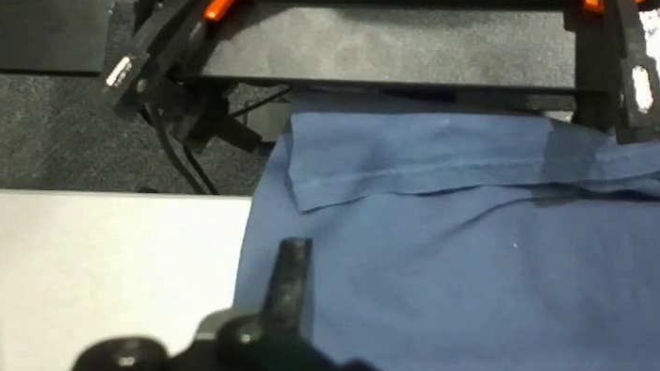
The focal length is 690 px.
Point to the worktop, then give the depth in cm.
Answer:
[39, 275], 46.0 cm

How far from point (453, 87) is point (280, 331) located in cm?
27.0

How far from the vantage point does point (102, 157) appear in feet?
4.481

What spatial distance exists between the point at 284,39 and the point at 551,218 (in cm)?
18.1

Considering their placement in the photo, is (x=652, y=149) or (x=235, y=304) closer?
(x=652, y=149)

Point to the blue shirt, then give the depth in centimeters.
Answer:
(511,282), 39.1 centimeters

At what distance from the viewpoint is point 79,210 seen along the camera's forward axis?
0.460 m

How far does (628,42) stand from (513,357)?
186 millimetres

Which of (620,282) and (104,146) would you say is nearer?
(620,282)

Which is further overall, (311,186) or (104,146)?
(104,146)

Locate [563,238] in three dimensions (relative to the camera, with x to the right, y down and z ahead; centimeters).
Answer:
(13.2, 3.0, 38.5)

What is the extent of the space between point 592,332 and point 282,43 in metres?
0.238

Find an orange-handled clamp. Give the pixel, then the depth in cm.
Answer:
(175,25), 36.5 cm

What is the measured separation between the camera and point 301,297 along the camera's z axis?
0.425 ft

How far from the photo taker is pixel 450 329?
39.8 centimetres

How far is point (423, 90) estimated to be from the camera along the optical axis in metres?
0.376

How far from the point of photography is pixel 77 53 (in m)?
0.415

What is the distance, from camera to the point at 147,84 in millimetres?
370

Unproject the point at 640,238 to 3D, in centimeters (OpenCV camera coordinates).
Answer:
(17.3, 3.0, 37.8)

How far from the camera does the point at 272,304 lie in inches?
5.04
